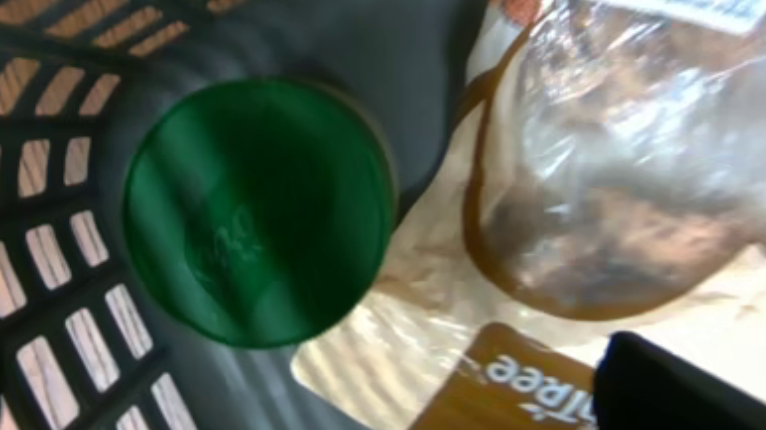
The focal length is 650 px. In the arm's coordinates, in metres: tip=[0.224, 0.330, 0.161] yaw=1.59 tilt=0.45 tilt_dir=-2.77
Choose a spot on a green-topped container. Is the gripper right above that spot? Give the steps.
Green-topped container: pixel (260, 183)
Spot straight below the gripper: (327, 267)
Offset right in the picture ≈ -0.016 m
Offset up in the picture ≈ 0.019 m
Picture right, in the arm's axes = (cos(yaw), sin(yaw)) = (cos(1.59), sin(1.59)) = (-0.019, 1.000)
Picture up, in the arm's axes = (-sin(yaw), cos(yaw)) = (-1.000, -0.019)
Move = offset right * picture right + offset up * picture up = -0.016 * (-0.019, 1.000) + 0.019 * (-1.000, -0.019) = (-0.019, -0.016) m
New position = tip + move = (0.224, 0.330) + (-0.019, -0.016) = (0.205, 0.314) m
Length of the move = sqrt((-0.019)^2 + (-0.016)^2) = 0.025 m
Lined up (within 0.02 m)? 0.025 >= 0.02, so no
